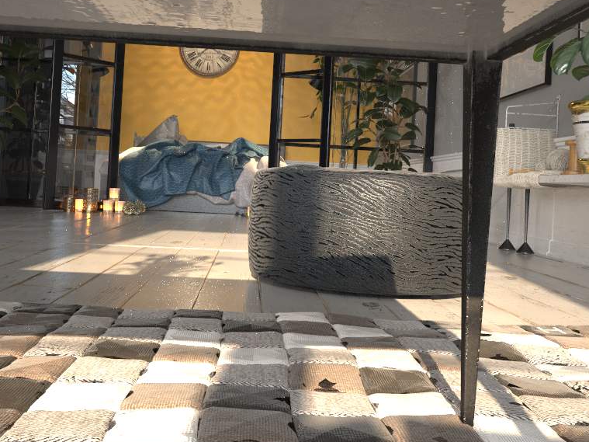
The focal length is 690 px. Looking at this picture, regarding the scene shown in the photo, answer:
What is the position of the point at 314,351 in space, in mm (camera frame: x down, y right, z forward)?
(209, 32, 1129)

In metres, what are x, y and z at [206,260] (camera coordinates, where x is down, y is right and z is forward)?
(0.14, -0.32, 2.52)

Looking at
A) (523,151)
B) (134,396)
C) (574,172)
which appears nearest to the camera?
(134,396)

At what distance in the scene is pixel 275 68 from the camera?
5.72 m

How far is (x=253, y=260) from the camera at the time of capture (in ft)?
6.74

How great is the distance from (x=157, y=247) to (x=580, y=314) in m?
1.73

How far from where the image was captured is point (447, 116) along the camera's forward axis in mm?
5467

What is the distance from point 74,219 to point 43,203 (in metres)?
1.00

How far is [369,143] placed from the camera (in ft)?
19.1

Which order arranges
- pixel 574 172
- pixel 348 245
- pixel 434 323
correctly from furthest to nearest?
1. pixel 574 172
2. pixel 348 245
3. pixel 434 323

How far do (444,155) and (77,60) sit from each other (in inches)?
118

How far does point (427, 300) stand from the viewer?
189 cm

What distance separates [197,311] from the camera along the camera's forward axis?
55.4 inches

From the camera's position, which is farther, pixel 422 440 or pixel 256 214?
pixel 256 214

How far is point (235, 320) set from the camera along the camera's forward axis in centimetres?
135

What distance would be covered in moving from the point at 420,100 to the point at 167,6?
538 centimetres

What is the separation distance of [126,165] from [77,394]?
545cm

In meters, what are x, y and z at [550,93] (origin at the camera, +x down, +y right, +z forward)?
(-0.67, 1.34, 3.58)

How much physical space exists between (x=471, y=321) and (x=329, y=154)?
181 inches

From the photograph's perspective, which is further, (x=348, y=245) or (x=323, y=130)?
(x=323, y=130)

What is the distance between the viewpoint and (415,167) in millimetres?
5853

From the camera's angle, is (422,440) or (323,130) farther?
(323,130)

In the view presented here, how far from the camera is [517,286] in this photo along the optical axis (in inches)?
90.4
